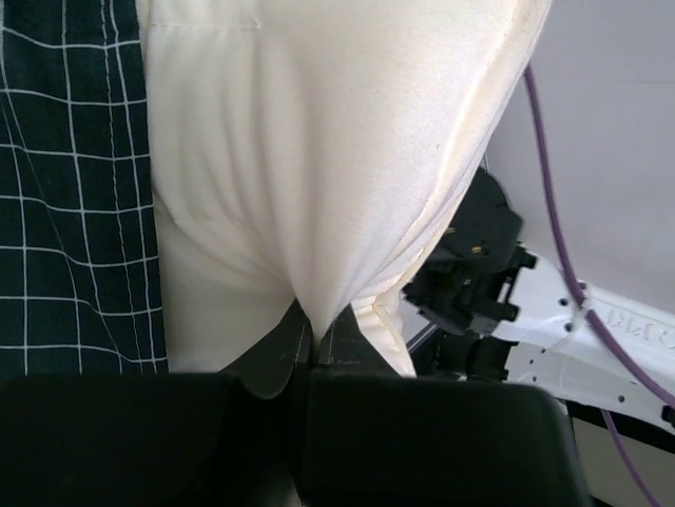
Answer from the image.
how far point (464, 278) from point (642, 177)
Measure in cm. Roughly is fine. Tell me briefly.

The distance is about 49 centimeters.

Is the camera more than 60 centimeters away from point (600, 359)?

No

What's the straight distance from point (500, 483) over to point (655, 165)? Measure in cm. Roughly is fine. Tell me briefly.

About 74 centimeters, straight-line.

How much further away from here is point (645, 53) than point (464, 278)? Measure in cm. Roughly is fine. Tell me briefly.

Just about 24 centimeters.

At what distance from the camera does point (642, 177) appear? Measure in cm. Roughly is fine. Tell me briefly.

About 61 centimeters.

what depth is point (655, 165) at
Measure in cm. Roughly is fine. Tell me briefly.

59 centimeters.

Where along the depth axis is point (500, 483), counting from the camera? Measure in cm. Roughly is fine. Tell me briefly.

I'd say 3 centimeters.

